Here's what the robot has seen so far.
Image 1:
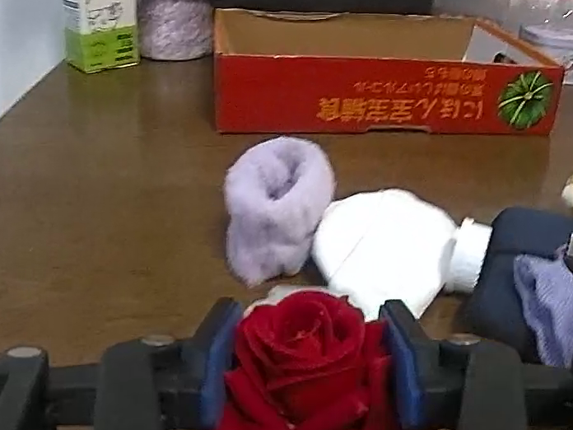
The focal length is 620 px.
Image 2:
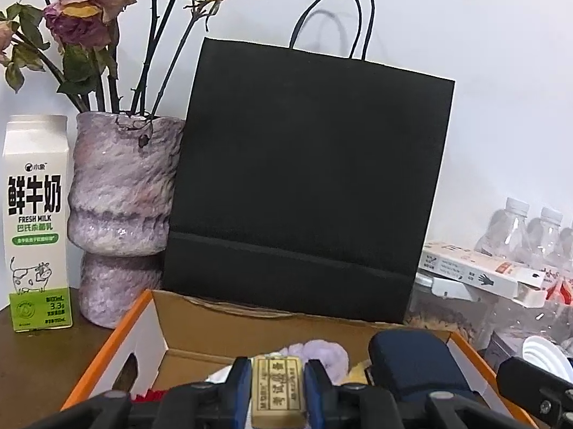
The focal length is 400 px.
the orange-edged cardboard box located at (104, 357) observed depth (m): 0.260
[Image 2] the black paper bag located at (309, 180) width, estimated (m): 0.248
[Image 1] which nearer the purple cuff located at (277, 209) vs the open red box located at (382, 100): purple cuff
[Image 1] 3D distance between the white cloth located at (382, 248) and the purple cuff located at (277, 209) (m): 0.065
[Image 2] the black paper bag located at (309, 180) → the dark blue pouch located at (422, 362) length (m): 0.199
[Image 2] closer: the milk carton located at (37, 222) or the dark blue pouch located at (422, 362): dark blue pouch
